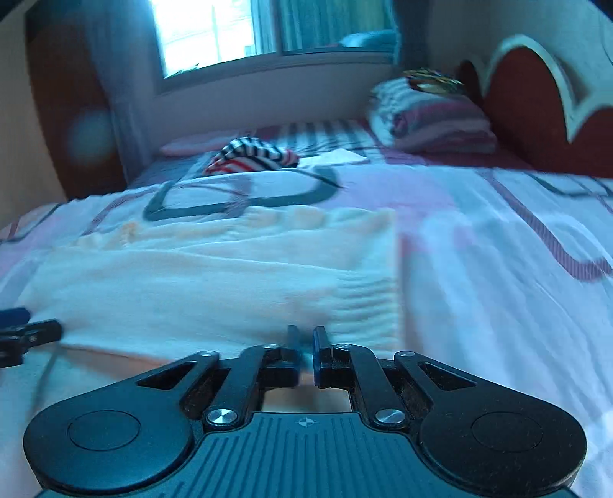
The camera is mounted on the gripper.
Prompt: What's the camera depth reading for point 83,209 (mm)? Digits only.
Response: 375

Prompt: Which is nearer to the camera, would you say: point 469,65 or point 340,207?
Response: point 340,207

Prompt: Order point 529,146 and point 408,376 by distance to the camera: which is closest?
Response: point 408,376

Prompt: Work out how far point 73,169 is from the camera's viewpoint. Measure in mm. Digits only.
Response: 1673

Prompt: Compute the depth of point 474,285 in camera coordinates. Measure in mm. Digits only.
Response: 184

